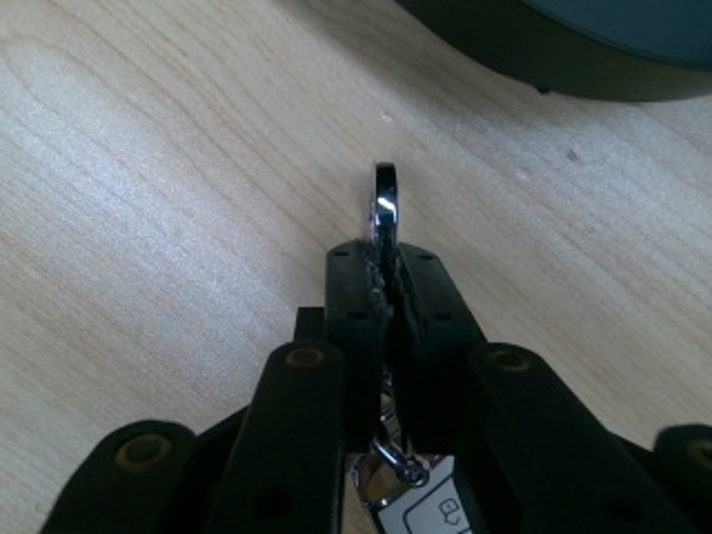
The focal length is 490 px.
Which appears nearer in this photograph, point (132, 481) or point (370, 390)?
point (132, 481)

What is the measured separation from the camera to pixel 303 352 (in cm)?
7.6

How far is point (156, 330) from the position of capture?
0.364 feet

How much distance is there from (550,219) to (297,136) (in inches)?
2.34

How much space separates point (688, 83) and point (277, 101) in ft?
0.250

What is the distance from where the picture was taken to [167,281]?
10.9 cm

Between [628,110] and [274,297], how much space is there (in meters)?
0.088

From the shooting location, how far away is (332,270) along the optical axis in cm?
8.8

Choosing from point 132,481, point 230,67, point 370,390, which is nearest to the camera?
point 132,481

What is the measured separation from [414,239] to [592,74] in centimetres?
4.4

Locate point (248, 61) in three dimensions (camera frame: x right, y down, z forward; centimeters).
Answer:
(-2.3, -4.4, 10.1)

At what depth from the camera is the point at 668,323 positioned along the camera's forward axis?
0.378 ft

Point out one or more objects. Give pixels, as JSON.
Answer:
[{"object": "key ring", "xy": [383, 205]}]

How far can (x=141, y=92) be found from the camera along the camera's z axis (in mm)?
101

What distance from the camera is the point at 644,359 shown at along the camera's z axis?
11.7 cm

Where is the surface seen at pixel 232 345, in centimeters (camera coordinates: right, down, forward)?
(-2.9, 1.9, 11.3)

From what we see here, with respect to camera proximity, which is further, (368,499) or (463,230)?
(463,230)

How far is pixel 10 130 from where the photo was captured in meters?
0.101
